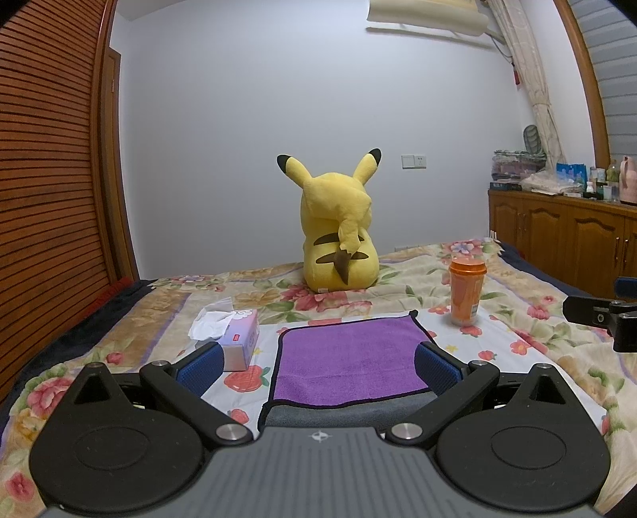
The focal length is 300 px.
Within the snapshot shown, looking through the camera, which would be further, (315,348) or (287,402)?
(315,348)

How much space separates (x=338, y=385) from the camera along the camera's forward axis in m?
0.436

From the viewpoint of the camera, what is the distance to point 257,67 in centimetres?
153.5

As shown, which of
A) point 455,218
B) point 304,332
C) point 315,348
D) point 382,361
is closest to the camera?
point 382,361

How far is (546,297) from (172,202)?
6.644 ft

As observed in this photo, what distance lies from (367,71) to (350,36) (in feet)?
0.979

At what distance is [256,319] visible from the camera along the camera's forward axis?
0.607m

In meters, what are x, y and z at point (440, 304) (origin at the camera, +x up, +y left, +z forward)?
(-0.074, -0.308, 0.728)

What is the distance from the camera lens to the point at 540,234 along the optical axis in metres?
1.377

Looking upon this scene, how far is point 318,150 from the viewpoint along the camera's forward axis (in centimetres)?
173.4

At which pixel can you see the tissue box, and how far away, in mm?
(241, 341), 491 mm

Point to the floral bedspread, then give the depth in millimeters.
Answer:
[398, 283], 898 millimeters

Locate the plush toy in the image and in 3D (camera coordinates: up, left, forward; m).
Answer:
(339, 239), at (0.104, -0.048, 0.847)

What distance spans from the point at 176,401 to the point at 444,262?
110.1 centimetres

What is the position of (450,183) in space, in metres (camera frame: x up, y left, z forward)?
(0.639, -0.887, 1.840)

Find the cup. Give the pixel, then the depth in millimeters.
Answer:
(467,293), 551 millimeters

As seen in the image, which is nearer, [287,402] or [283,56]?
[287,402]

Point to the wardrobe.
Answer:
(48,159)

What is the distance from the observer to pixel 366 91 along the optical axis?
5.382ft

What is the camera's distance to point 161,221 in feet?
5.798

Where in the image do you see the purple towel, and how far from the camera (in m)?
(350, 359), 0.503 m

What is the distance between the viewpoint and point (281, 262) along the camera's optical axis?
6.276 feet

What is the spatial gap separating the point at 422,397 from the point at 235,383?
29.8 cm
